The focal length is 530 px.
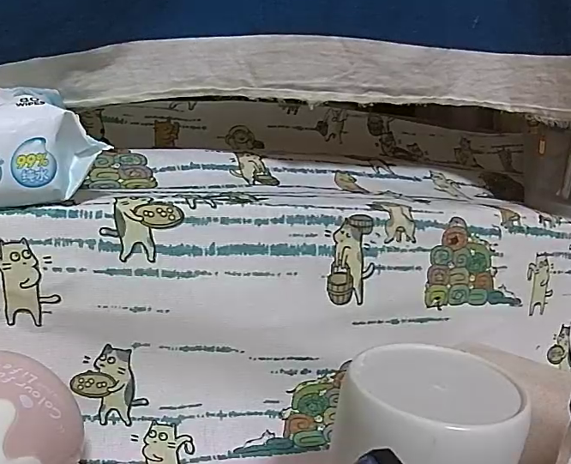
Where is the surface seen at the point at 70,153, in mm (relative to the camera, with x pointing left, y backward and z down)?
(109, -256, -43)

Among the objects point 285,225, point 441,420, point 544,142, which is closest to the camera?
point 441,420

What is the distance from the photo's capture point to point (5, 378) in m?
0.203

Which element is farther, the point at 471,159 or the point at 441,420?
the point at 471,159

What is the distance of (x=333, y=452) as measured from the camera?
0.179 metres

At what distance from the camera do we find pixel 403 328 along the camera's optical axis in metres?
0.352

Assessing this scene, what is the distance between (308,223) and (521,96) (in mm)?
233

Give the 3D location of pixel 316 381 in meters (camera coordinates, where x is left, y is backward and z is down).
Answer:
(-0.023, -0.333, 0.095)

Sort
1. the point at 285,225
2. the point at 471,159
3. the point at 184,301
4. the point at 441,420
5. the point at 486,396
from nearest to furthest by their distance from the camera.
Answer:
the point at 441,420 < the point at 486,396 < the point at 184,301 < the point at 285,225 < the point at 471,159

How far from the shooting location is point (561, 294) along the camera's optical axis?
426 millimetres

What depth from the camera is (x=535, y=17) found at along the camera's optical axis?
377mm

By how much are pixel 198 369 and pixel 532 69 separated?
1.150 feet

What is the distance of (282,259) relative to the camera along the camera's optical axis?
1.023 ft

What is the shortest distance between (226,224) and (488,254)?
20.8 centimetres

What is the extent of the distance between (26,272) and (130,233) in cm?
6.1

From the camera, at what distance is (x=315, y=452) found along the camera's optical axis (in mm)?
316

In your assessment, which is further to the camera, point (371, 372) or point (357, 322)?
point (357, 322)

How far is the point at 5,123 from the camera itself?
0.774 ft

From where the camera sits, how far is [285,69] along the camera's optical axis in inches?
13.97

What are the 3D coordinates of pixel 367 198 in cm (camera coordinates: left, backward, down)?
(-5.9, -37.3, -2.4)

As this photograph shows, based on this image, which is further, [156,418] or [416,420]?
[156,418]

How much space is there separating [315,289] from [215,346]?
0.070 meters

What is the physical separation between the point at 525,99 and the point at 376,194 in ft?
0.520
